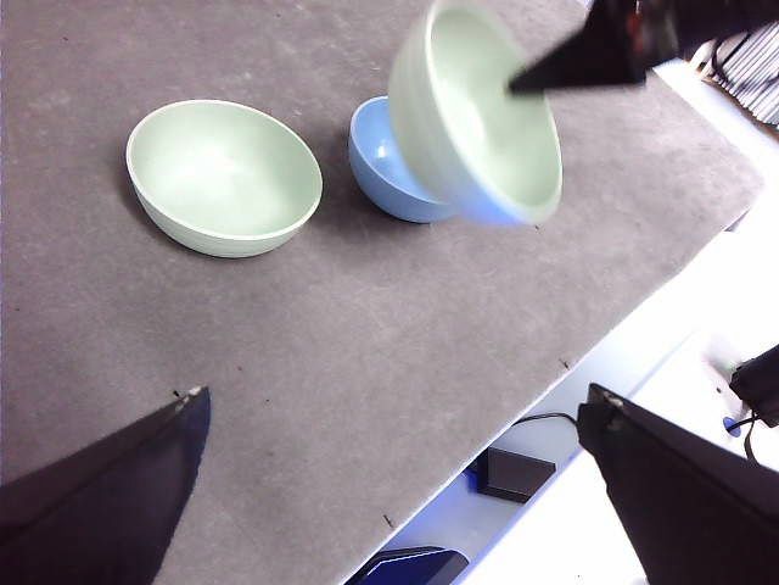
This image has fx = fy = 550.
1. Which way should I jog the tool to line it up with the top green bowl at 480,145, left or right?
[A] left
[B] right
B
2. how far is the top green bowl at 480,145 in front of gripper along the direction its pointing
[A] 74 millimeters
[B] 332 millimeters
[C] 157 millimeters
B
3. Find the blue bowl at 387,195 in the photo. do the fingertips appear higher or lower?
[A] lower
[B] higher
A
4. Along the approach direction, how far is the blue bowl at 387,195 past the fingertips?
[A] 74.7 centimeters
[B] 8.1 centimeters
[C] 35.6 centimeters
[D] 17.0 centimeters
C
